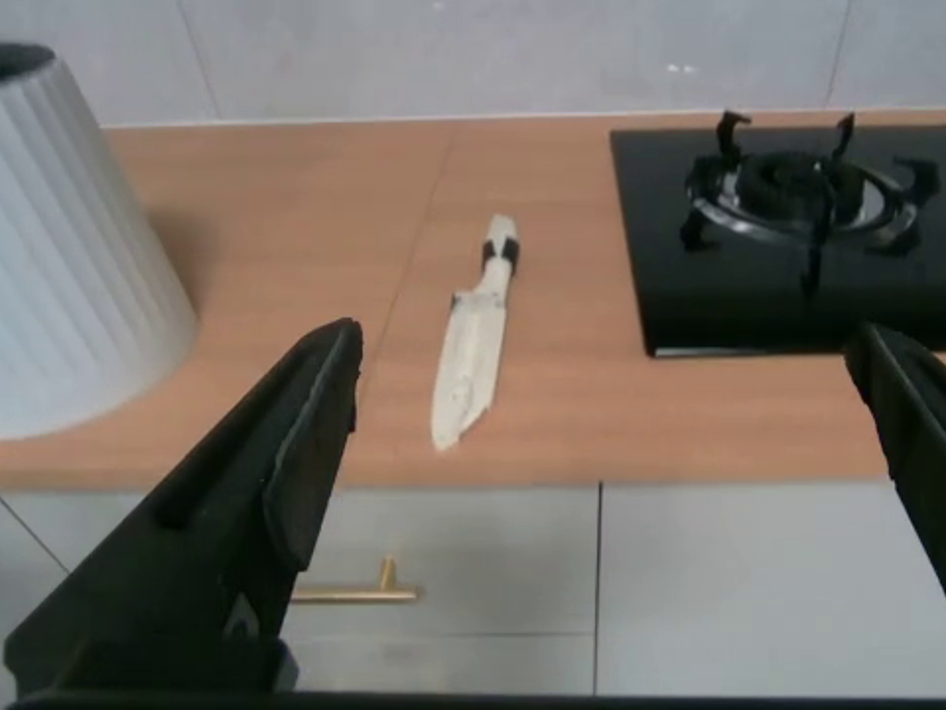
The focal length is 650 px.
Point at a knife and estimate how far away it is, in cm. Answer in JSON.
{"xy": [477, 306], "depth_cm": 43.7}
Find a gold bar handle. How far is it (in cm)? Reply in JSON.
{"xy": [355, 598], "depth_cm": 51.6}
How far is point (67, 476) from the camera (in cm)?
38.6
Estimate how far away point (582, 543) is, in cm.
48.3
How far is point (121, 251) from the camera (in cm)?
41.0
